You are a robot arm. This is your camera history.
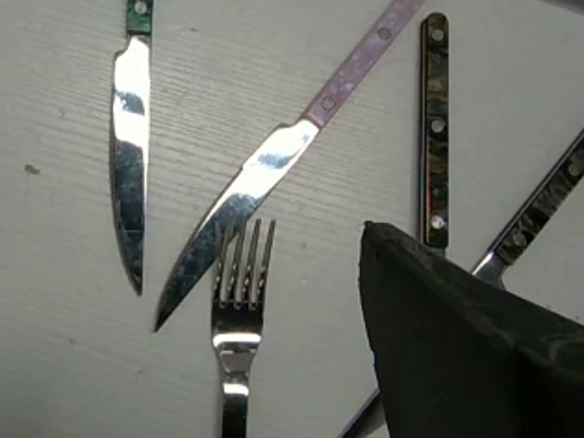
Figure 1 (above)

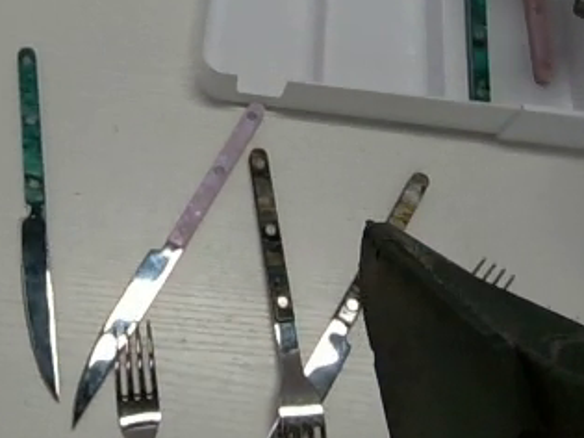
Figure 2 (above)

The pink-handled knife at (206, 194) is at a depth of 18.3 in.
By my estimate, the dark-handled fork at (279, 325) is 17.5 in from the camera.
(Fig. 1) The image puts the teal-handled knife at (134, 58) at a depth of 13.1 in.
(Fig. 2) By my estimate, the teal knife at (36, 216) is 17.3 in from the camera.
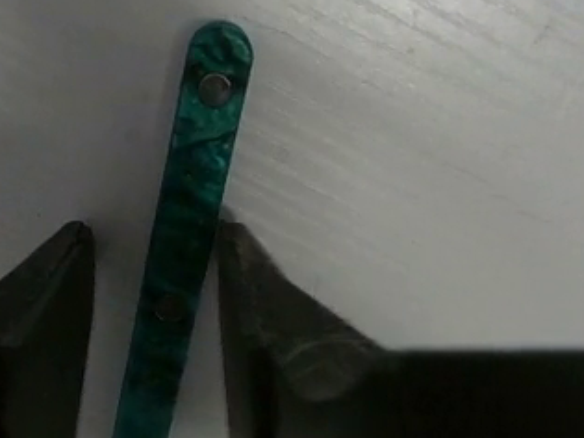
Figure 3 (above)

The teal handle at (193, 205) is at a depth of 5.5 in.
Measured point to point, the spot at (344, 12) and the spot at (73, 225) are 2.5 in apart.
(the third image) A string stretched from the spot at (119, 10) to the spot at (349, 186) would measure 2.3 in.
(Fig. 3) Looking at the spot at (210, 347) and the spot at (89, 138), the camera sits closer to the spot at (89, 138).
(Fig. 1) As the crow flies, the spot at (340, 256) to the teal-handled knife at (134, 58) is 5.3 in.
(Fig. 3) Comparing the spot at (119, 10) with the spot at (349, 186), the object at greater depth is the spot at (349, 186).
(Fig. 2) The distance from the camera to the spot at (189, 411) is 16.7 in.
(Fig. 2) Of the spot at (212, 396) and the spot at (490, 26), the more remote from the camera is the spot at (490, 26).
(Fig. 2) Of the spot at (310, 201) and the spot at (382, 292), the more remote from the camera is the spot at (310, 201).
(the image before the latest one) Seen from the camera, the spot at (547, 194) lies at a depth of 20.2 in.
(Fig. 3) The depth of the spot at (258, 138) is 5.6 in.
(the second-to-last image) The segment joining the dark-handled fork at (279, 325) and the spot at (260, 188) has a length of 3.5 in.
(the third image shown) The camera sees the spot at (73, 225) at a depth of 5.3 in.
